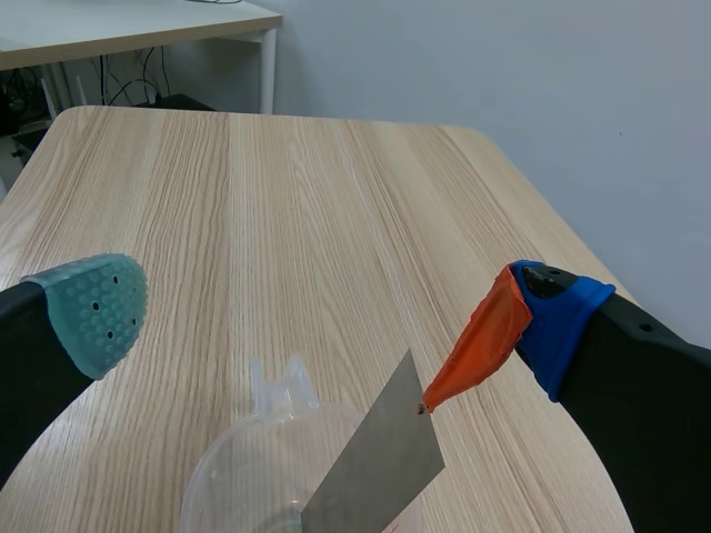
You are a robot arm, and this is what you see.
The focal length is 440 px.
Estimate the camera's range to the spot at <291, 80>. Use cm.
108.4 centimetres.

The spot at <512, 448> and the spot at <392, 308>: which is further from the camera?
The spot at <392, 308>.

What distance separates the spot at <620, 288> from the camera (cm)?
46.4 centimetres.

